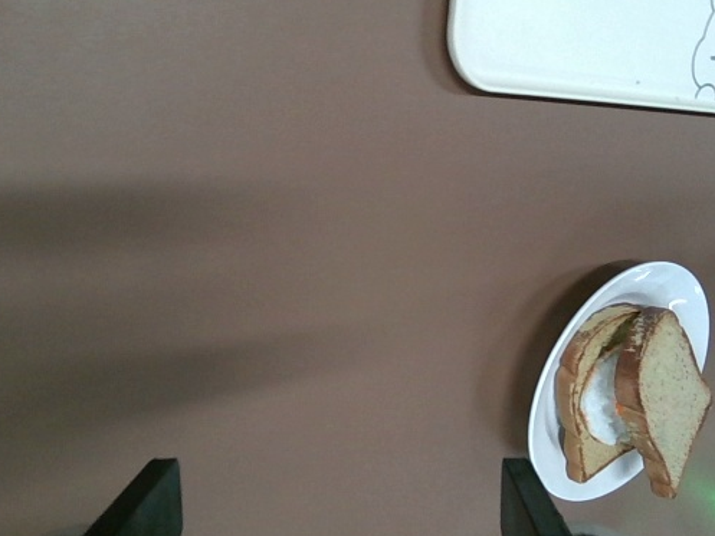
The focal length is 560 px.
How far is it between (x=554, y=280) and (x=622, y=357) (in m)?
0.079

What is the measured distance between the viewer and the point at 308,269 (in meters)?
0.330

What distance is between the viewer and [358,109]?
0.316 metres

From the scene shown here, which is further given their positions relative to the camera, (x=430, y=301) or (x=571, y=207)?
(x=571, y=207)

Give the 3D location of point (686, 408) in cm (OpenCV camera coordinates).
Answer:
(28.7, 12.3, 47.3)

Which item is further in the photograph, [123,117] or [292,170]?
[292,170]

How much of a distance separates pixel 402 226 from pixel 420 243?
0.020 m

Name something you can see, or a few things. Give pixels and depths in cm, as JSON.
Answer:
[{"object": "plate", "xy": [673, 289], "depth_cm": 47.3}]

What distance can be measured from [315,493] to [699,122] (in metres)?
0.439

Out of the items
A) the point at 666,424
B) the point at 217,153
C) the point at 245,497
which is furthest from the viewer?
the point at 666,424

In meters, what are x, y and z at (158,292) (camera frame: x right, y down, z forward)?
(-0.103, 0.013, 0.292)

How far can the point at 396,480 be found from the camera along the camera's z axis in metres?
0.416

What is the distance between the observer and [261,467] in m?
0.354

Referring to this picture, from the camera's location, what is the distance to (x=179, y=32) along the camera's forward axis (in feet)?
0.858

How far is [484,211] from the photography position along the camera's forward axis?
0.382 m

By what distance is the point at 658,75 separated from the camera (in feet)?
1.388

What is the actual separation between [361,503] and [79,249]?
26.4 cm

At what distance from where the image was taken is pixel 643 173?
45.3 cm
